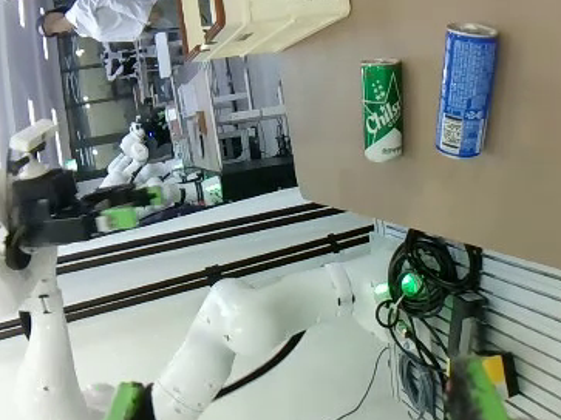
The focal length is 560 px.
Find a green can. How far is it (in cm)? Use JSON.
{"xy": [379, 71], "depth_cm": 69.2}
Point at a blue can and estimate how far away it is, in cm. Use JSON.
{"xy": [472, 44], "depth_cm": 50.0}
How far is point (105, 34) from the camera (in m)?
3.684
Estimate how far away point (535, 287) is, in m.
0.749
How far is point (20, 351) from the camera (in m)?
1.617
